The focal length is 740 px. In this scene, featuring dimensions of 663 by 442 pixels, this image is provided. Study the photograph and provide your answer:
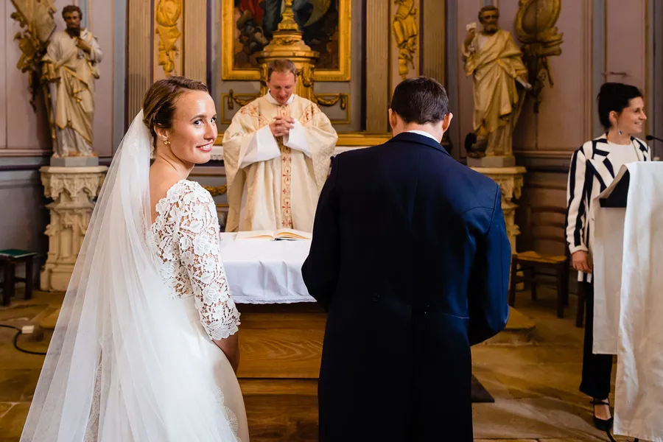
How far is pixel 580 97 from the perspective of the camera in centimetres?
705

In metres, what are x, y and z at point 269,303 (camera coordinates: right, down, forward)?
(-0.26, 0.35, 3.11)

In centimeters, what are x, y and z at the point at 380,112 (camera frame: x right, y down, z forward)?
(57, -126, 849)

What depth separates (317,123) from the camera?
4949 millimetres

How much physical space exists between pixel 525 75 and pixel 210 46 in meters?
3.60

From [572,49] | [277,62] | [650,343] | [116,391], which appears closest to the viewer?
[116,391]

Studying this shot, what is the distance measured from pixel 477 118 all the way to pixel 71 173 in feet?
13.4

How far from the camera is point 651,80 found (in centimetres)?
609

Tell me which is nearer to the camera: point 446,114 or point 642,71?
point 446,114

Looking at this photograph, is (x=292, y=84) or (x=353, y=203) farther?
(x=292, y=84)

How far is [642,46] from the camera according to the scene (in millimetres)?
6199

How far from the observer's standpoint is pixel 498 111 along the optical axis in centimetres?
732

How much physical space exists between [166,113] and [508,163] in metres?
5.72

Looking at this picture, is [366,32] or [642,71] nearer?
[642,71]

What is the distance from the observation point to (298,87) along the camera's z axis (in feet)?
26.1

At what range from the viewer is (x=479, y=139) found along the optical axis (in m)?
7.53

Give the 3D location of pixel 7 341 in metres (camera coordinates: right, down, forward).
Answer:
(-2.38, 0.89, 5.41)

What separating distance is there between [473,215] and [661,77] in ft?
15.3

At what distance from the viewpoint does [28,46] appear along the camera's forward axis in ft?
23.6

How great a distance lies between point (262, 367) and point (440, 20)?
6244 millimetres

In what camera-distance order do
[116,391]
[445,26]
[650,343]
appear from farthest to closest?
1. [445,26]
2. [650,343]
3. [116,391]

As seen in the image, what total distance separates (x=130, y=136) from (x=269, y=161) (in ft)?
8.29

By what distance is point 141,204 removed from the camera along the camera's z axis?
2182 millimetres
